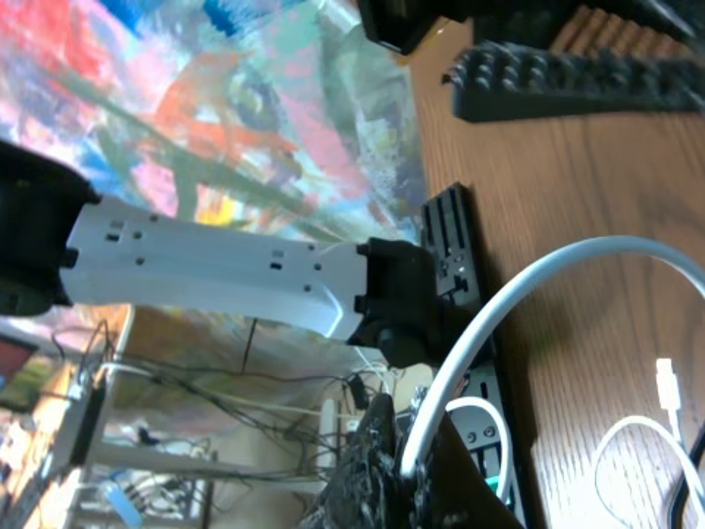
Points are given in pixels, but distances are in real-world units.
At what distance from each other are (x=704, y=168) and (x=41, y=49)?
3.120 ft

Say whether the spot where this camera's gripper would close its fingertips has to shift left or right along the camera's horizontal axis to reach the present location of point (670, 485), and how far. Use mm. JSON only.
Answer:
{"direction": "right", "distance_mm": 205}

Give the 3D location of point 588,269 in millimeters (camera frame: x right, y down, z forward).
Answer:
(210, 5, 406)

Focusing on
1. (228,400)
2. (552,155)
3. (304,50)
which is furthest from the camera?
(228,400)

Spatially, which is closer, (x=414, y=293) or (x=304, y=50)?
(x=414, y=293)

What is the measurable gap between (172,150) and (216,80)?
208mm

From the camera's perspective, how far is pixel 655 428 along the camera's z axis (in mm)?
320

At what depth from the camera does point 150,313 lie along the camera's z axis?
1435 millimetres

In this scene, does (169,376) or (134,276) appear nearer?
(134,276)

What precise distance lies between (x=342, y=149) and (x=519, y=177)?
0.540 meters

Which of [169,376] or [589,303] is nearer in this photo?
[589,303]

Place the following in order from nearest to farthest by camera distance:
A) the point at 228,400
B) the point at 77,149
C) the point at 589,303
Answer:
the point at 589,303 → the point at 77,149 → the point at 228,400

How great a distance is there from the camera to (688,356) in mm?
320

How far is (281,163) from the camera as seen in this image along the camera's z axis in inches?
40.52

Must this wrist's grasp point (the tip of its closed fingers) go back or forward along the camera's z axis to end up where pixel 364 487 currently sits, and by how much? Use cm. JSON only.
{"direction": "back", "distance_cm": 2.8}

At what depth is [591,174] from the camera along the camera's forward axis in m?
0.441

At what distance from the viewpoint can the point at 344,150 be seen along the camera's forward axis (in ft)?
3.267

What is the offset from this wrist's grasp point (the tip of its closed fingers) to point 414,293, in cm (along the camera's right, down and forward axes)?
(4.1, -1.2, 27.4)

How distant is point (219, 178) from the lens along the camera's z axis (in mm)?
1068

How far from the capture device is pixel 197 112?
919mm

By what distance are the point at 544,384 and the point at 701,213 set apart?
18.6cm

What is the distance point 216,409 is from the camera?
5.284ft

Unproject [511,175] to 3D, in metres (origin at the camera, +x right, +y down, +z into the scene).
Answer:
(0.180, -0.100, 0.521)

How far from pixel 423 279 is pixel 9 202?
0.277m

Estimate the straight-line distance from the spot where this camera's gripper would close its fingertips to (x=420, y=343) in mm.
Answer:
280

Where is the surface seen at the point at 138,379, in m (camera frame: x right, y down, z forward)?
(-0.593, 0.323, 1.383)

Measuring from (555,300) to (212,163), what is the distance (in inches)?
32.03
